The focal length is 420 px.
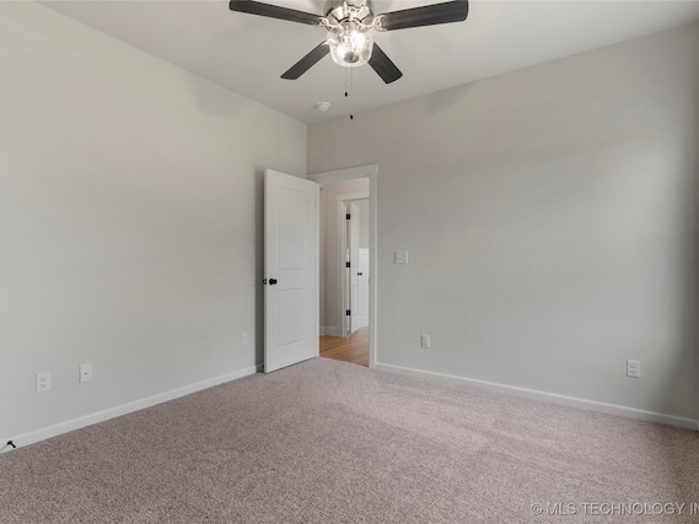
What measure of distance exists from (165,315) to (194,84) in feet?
6.17

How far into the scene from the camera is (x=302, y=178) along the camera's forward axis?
4436 millimetres

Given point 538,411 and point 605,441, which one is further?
point 538,411

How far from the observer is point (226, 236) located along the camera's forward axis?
374cm

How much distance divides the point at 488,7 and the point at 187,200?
256 cm

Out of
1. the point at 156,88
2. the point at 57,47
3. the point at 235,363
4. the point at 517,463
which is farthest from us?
the point at 235,363

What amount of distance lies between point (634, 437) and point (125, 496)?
2887 millimetres

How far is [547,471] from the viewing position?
220 centimetres

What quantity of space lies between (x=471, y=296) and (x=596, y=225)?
1076mm

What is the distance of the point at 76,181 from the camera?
2.78m

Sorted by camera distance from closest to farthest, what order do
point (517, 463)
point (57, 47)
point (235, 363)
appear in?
point (517, 463), point (57, 47), point (235, 363)

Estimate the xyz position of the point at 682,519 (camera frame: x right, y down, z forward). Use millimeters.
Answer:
(1503, 1164, 1850)

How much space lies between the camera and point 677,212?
8.85 feet

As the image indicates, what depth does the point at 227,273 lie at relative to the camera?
3.75 metres

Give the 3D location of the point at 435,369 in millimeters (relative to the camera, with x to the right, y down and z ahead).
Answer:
(765, 959, 3704)

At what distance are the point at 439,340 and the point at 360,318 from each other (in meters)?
2.63

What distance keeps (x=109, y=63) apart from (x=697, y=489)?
429cm

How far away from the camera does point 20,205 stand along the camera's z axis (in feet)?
8.34

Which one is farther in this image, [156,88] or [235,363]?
[235,363]

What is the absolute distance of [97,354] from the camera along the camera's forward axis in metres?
2.88

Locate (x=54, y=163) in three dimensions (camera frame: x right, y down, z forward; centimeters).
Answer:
(-184, -61, 268)

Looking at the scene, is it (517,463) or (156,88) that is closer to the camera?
(517,463)

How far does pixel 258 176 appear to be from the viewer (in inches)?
159
